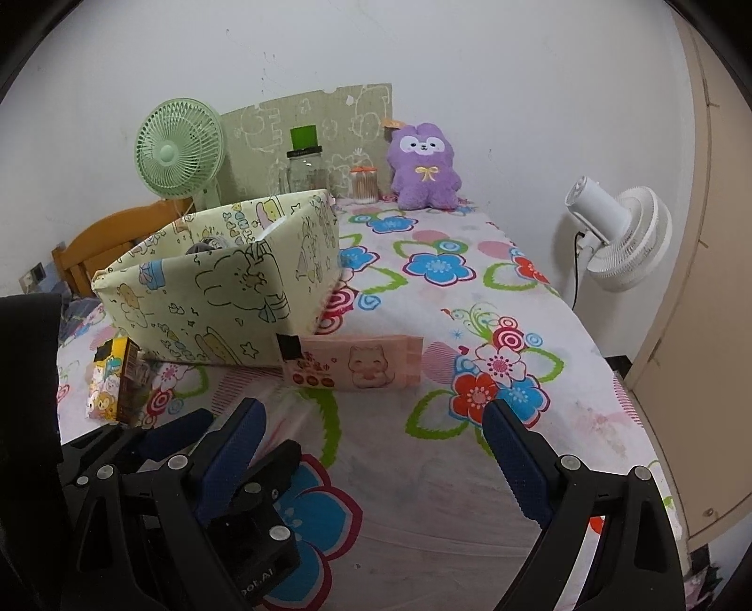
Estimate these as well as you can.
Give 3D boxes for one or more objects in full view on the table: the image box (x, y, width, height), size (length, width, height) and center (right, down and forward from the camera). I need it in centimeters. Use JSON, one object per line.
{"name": "pink tissue pack", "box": [277, 335, 146, 56], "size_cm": [9.0, 1.1, 3.8], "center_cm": [-1.7, 3.8, 17.7]}

